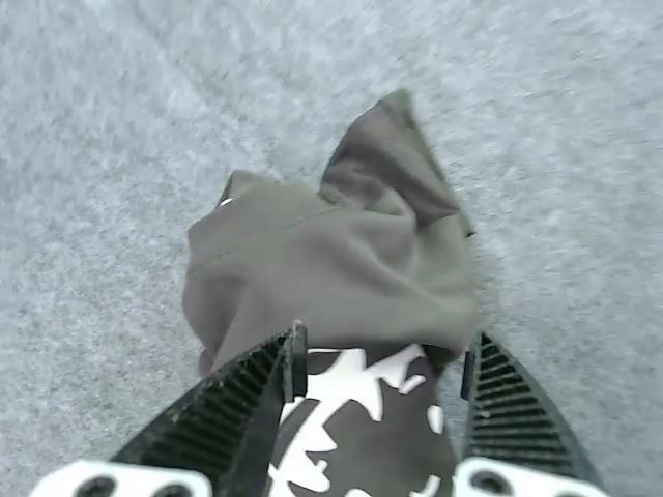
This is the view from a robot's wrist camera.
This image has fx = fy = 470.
**how far away is the dark shirt at [332, 269] from the point at [508, 385]
Roughly is fine.**
7 cm

**Can you tell me whether the dark shirt at [332, 269] or the point at [639, 30] is closer to the camera?**
the dark shirt at [332, 269]

**the depth at the point at [651, 474]? Roughly is fine.**
22 cm

**Depth to the point at [372, 435], please. Roughly is fine.**
17 cm

**Guess how far the point at [127, 400] is from the lens. Roughly is fine.**
22 cm

**Tell me the distance between the camera and the point at [508, 385]. Roughly is fine.**
10 cm

